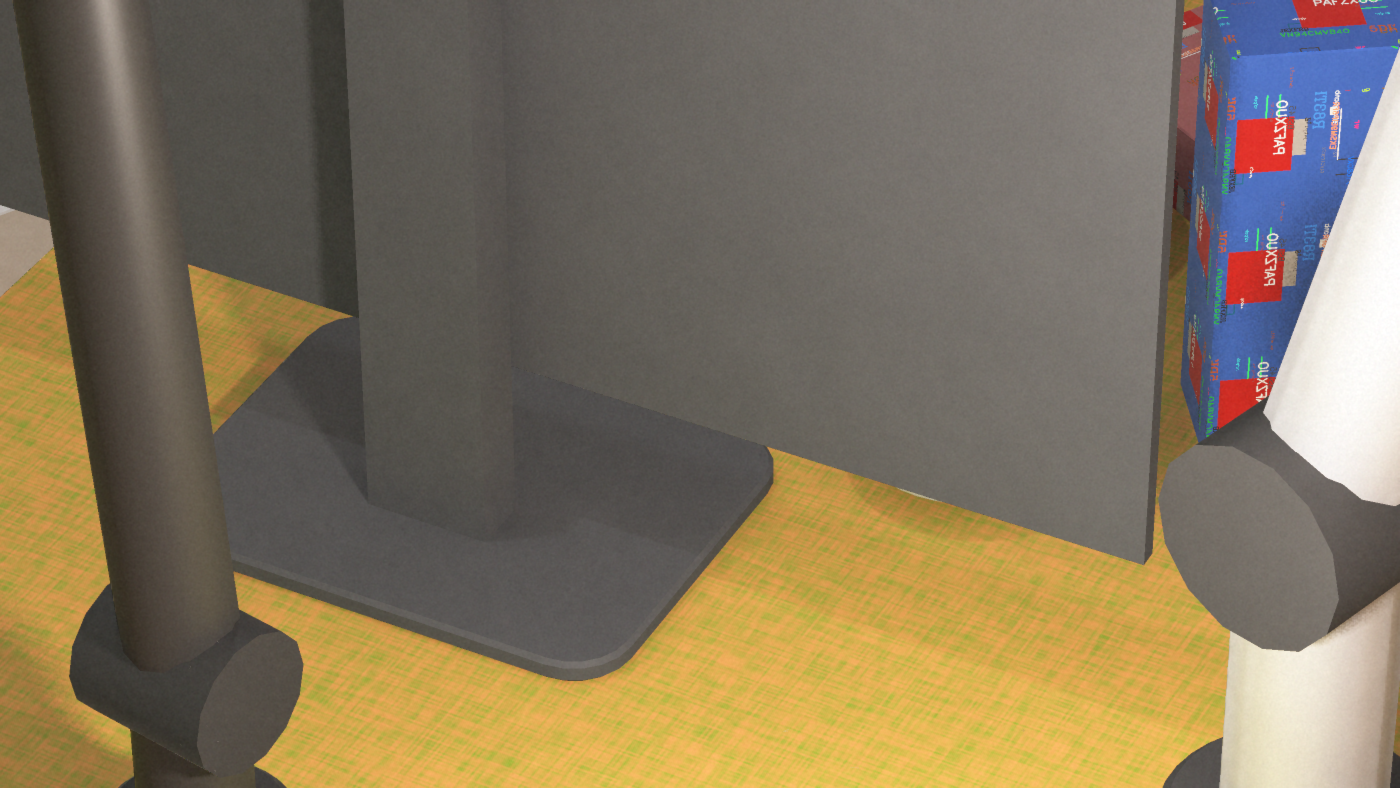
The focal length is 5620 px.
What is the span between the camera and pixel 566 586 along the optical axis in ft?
7.409

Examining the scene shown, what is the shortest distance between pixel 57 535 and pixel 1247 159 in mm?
508

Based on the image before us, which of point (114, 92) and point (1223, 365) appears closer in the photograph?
point (114, 92)

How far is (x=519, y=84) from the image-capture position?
85.45 inches

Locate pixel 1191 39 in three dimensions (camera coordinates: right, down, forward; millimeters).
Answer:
(219, -158, 2510)

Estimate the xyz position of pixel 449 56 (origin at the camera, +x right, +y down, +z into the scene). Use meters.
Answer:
(-0.095, -0.129, 2.143)

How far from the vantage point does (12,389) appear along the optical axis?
2.381m

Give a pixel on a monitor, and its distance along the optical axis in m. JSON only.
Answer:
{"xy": [667, 265], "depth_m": 2.186}

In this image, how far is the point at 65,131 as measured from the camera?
6.157 ft

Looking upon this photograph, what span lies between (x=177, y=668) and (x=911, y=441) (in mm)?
316

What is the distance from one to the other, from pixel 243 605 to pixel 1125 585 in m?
0.356

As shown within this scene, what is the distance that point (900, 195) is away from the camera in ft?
6.921

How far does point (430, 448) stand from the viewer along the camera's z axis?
2.266 m

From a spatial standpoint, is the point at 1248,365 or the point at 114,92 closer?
the point at 114,92

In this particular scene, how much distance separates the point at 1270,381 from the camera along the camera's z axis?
2314 mm

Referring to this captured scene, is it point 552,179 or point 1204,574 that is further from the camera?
point 552,179

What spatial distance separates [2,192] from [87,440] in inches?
14.96

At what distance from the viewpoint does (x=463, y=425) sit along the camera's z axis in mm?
2250
